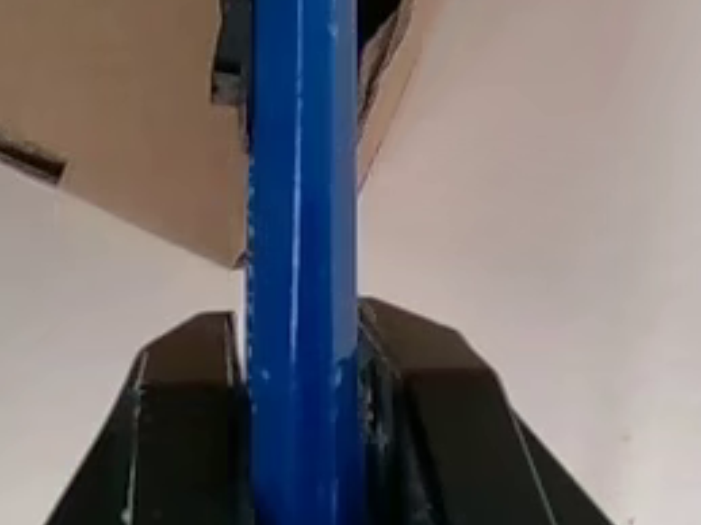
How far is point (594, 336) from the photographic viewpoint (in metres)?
0.205

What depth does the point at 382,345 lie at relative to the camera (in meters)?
0.082

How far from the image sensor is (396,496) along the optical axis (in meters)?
0.072

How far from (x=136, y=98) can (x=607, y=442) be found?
4.72 inches

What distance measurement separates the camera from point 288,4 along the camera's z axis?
0.237ft

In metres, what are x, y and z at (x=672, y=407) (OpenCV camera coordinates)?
(0.058, 0.027, 0.205)

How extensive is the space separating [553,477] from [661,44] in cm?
14.0

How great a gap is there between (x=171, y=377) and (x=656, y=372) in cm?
14.5

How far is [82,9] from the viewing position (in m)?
0.130

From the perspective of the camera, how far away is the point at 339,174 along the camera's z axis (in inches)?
2.84

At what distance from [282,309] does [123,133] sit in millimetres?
69

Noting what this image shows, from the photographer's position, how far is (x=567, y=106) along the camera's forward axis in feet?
0.650

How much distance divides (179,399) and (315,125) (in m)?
0.021

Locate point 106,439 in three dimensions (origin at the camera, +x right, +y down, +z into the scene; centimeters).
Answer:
(-1.7, 1.2, 7.2)

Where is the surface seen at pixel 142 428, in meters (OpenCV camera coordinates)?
(-0.014, 0.011, 0.071)

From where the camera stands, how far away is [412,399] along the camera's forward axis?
0.244ft

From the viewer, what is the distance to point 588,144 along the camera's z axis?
199 millimetres
